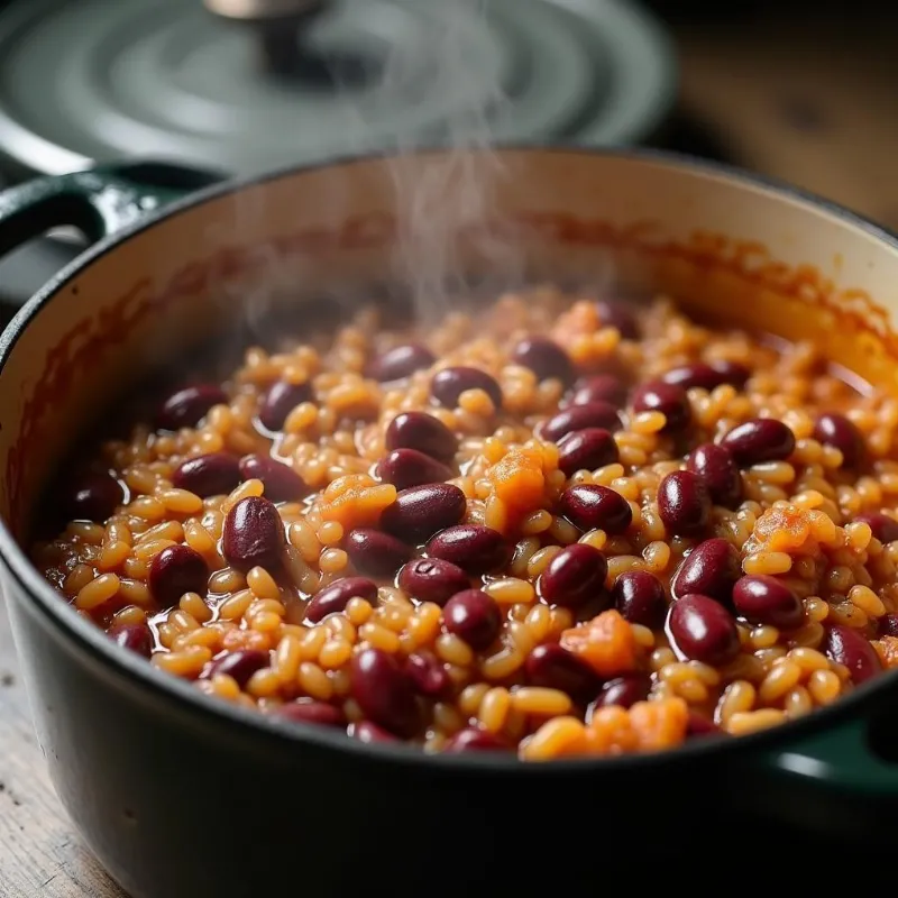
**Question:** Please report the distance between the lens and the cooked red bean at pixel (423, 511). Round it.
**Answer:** ~35 cm

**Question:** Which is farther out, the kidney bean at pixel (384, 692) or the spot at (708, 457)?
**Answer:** The spot at (708, 457)

